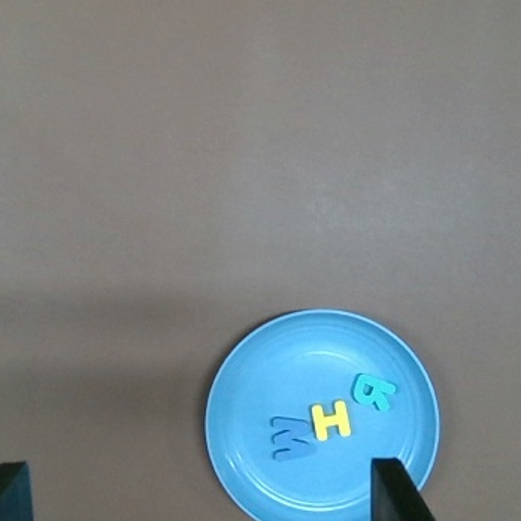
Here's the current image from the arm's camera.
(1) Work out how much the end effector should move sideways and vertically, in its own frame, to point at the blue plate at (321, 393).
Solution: Right by 8.5 centimeters and down by 9.8 centimeters.
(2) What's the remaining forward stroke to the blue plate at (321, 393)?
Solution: ~33.3 centimeters.
